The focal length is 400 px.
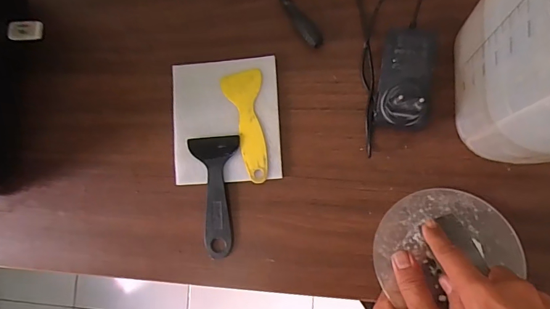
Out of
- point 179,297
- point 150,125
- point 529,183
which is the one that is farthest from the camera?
point 179,297

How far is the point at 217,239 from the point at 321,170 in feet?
0.45

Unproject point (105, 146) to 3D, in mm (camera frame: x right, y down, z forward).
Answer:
(-199, -10, 466)

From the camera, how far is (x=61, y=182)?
0.47m

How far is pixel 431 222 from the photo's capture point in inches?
15.39

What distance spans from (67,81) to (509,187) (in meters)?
0.50

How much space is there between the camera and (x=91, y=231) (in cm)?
45.9

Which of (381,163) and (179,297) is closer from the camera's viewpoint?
(381,163)

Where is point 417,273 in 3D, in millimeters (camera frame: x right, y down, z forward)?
(133, 111, 371)

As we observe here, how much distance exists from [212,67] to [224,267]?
224 mm

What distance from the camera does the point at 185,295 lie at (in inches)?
50.30

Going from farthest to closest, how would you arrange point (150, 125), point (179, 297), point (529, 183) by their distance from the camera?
point (179, 297), point (150, 125), point (529, 183)

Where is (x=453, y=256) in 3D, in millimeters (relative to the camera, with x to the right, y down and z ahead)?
(153, 88, 343)

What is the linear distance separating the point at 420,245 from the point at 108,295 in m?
1.19

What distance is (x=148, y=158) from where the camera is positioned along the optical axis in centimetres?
45.4

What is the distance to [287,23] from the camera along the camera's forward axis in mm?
443

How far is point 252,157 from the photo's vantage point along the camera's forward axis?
0.44 m

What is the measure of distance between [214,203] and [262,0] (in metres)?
0.23

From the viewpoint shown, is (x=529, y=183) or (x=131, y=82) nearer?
(x=529, y=183)

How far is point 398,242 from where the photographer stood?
39.9 centimetres

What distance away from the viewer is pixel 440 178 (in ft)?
1.36

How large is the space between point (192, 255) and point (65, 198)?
0.548 feet

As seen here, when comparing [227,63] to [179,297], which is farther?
[179,297]
